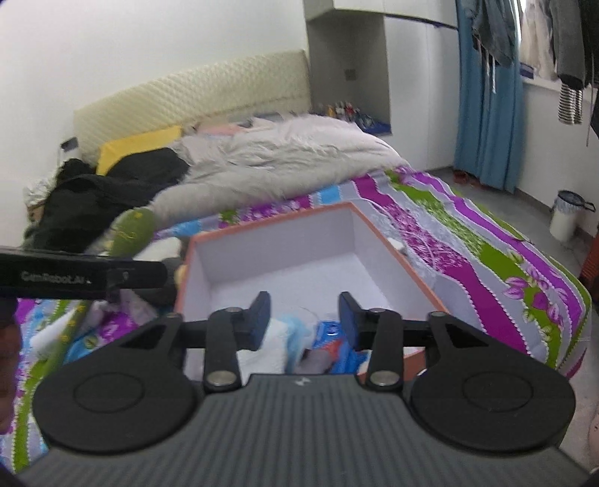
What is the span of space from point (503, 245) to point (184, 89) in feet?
6.518

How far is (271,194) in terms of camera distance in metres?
0.755

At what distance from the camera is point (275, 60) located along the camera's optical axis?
5.687ft

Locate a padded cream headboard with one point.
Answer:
(195, 97)

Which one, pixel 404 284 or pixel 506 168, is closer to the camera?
pixel 404 284

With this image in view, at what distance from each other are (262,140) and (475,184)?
6.023 ft

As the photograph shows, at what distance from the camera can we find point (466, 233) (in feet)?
1.859

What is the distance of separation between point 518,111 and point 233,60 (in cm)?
208.6

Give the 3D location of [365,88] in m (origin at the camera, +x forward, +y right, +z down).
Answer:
(1.907, 0.476, -1.093)

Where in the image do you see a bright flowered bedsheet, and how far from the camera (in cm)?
(486,270), 45.2 cm

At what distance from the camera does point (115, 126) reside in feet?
5.099

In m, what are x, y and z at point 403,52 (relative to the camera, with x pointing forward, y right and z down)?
(1.537, 0.685, -1.224)

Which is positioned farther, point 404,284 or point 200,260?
point 200,260

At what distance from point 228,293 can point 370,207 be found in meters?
0.419

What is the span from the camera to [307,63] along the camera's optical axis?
5.947 ft

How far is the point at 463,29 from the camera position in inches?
57.65

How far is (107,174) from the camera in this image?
87.6 centimetres

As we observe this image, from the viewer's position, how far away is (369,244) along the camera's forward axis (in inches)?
18.37

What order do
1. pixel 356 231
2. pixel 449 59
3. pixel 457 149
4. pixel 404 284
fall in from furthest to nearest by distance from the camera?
pixel 457 149 → pixel 449 59 → pixel 356 231 → pixel 404 284
